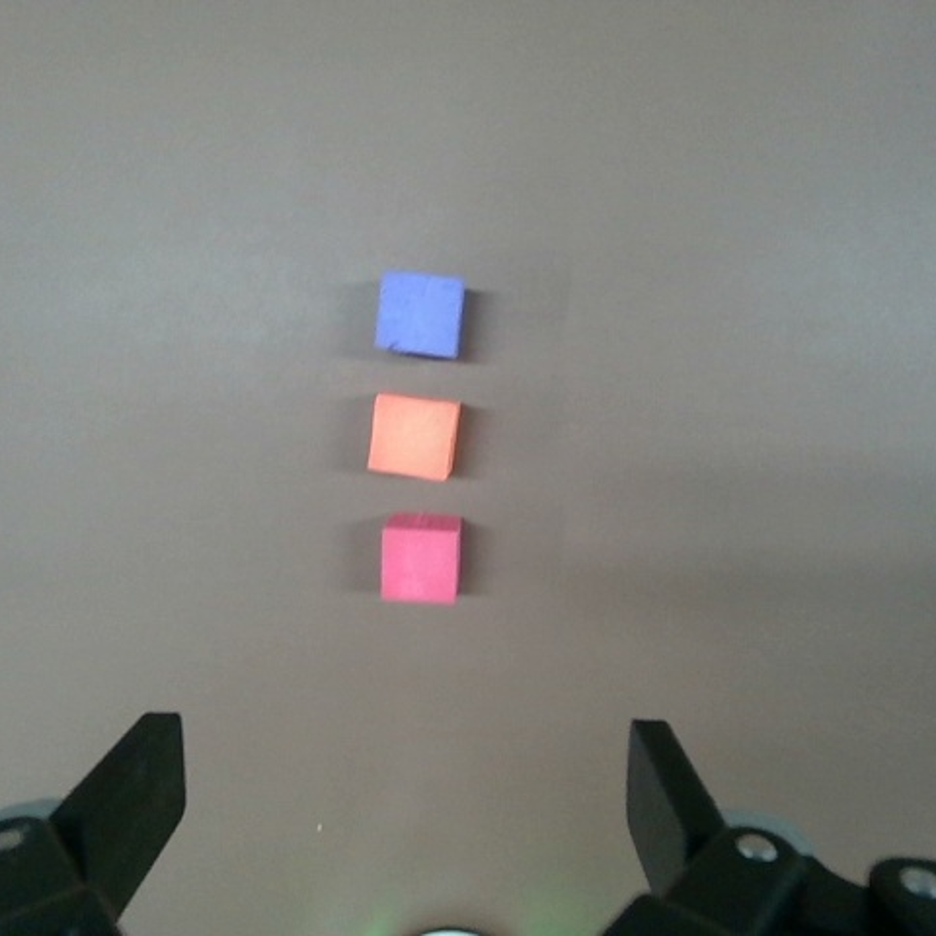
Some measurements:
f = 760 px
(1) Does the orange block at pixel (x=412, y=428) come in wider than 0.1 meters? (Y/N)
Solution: N
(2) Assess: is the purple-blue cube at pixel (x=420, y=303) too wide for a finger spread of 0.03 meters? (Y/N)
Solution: Y
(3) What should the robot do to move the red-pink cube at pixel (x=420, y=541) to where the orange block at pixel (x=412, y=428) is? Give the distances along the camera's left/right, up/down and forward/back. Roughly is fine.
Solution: Left 0.01 meters, up 0.09 meters, back 0.01 meters
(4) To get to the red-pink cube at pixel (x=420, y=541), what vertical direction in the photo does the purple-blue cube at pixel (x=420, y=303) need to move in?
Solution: Down
